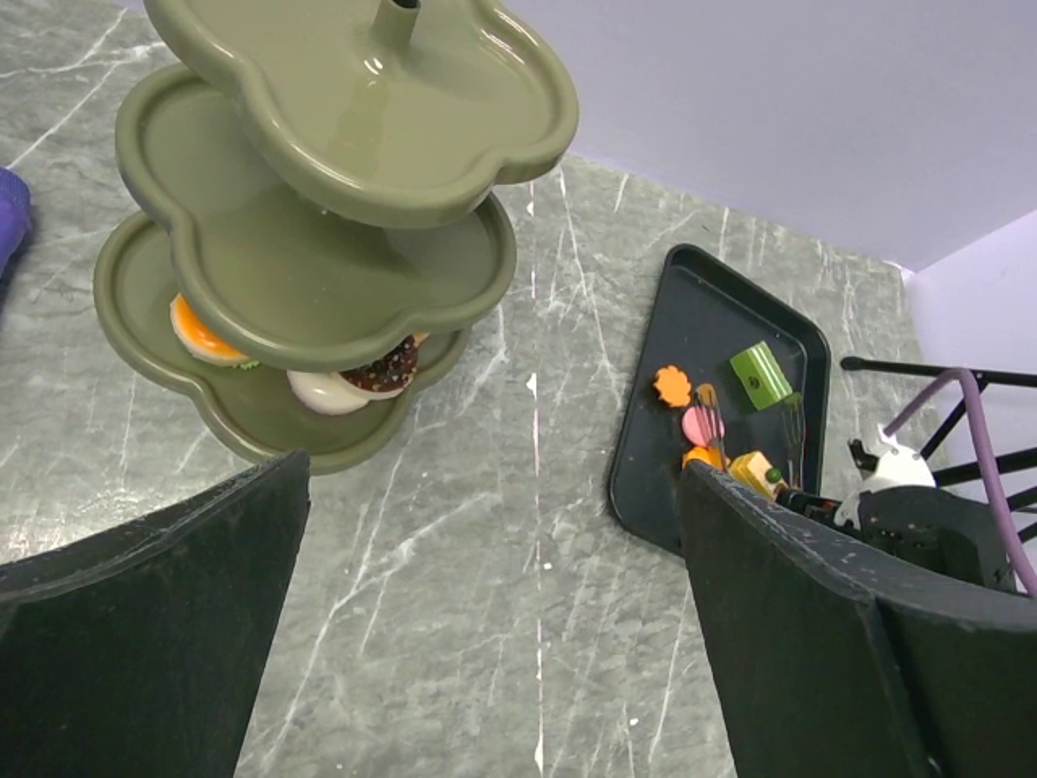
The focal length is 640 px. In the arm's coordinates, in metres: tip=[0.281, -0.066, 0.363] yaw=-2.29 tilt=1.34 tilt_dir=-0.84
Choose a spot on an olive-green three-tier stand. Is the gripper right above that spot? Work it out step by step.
Olive-green three-tier stand: at (311, 170)
Spot straight below the gripper: (291, 605)
Gap right in the picture ≈ -0.048 m (as if seen from straight overhead; perspective puts the point's pixel right of the landing spot)
Gap up in the picture ≈ 0.139 m
Picture right, in the arm's axes = (cos(yaw), sin(yaw)) = (cos(-2.29), sin(-2.29)) = (-0.659, -0.752)
Picture up, in the arm's axes = (-sin(yaw), cos(yaw)) = (0.752, -0.659)
Move = gap right × picture right + gap up × picture up = -0.048 × (-0.659, -0.752) + 0.139 × (0.752, -0.659) = (0.136, -0.056) m
New position = tip + move = (0.281, -0.066) + (0.136, -0.056) = (0.417, -0.122) m
Length of the move = √(0.136² + (-0.056)²) = 0.147 m
Lined up (within 0.02 m)? 0.147 ≥ 0.02, so no
